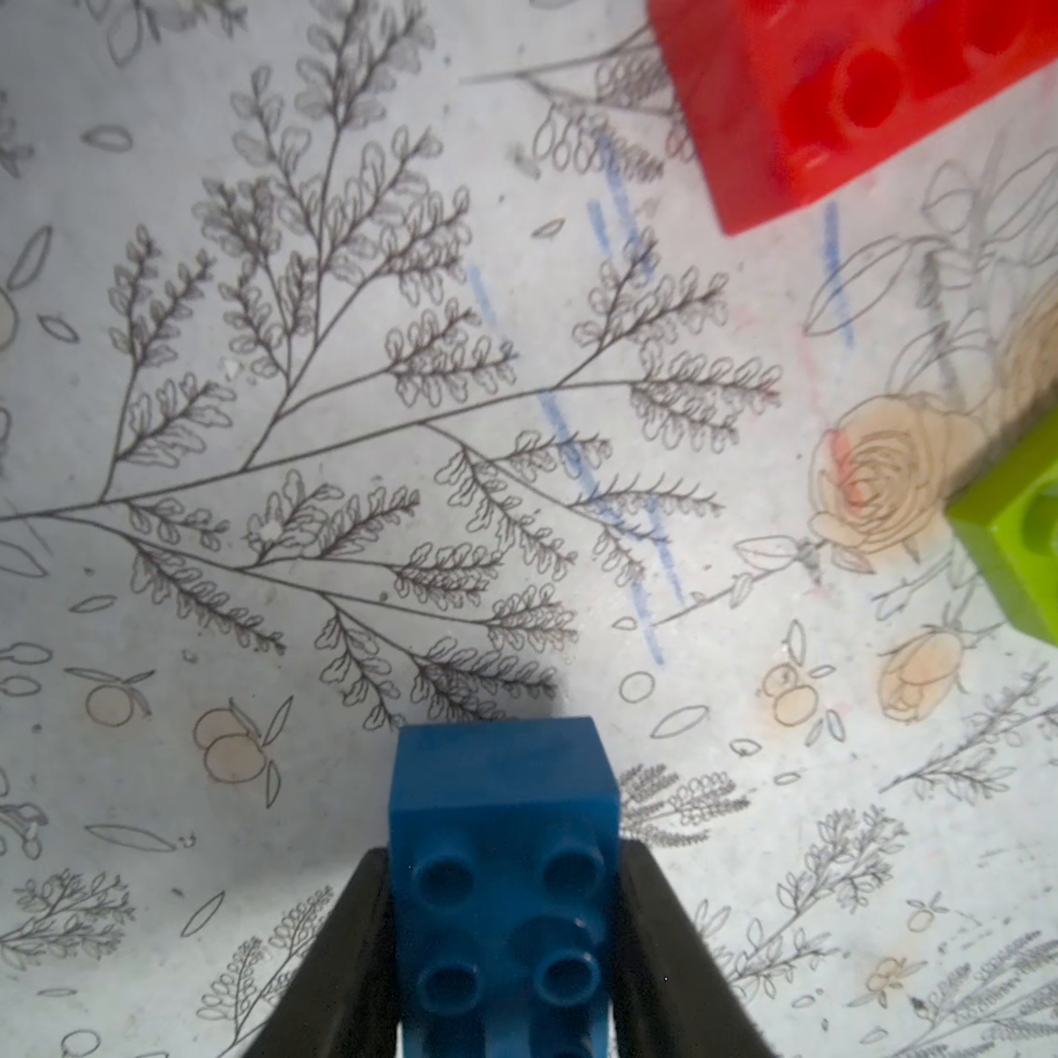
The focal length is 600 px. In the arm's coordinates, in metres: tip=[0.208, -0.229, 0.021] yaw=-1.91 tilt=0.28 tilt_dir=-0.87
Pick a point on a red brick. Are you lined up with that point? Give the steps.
Red brick: at (850, 90)
Spot straight below the gripper: (498, 869)
Offset right in the image ≈ 0.041 m
Offset up in the image ≈ 0.101 m
Image right, in the arm's axes = (cos(yaw), sin(yaw)) = (cos(-1.91), sin(-1.91)) = (-0.333, -0.943)
Image up, in the arm's axes = (-sin(yaw), cos(yaw)) = (0.943, -0.333)
Move = offset right · image right + offset up · image up = 0.041 · (-0.333, -0.943) + 0.101 · (0.943, -0.333) = (0.082, -0.072) m
Goal = tip + move = (0.208, -0.229) + (0.082, -0.072) = (0.290, -0.301) m
Distance to move = √(0.082² + (-0.072)²) = 0.109 m
Lined up (within 0.02 m)? 0.109 ≥ 0.02, so no
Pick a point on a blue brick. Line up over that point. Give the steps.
Blue brick: at (502, 795)
Spot straight below the gripper: (498, 869)
Offset right in the image ≈ -0.001 m
Offset up in the image ≈ 0.021 m
Image right, in the arm's axes = (cos(yaw), sin(yaw)) = (cos(-1.91), sin(-1.91)) = (-0.333, -0.943)
Image up, in the arm's axes = (-sin(yaw), cos(yaw)) = (0.943, -0.333)
Move = offset right · image right + offset up · image up = -0.001 · (-0.333, -0.943) + 0.021 · (0.943, -0.333) = (0.020, -0.006) m
Goal = tip + move = (0.208, -0.229) + (0.020, -0.006) = (0.228, -0.235) m
Distance to move = √(0.020² + (-0.006)²) = 0.021 m
Lined up already (within 0.02 m)? 0.021 ≥ 0.02, so no
